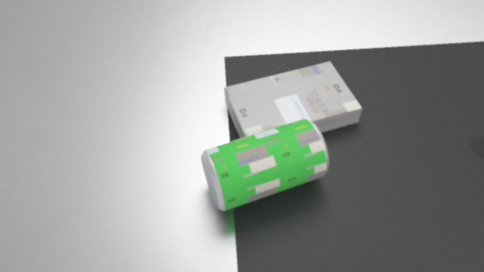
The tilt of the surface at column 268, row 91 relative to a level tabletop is 0°.
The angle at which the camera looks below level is 51°.
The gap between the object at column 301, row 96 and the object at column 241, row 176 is 0.7 cm.
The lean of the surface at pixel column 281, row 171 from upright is 33°.
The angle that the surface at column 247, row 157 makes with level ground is 13°.
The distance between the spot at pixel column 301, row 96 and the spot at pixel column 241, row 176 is 15.7 cm.
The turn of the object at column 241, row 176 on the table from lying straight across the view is 21°.
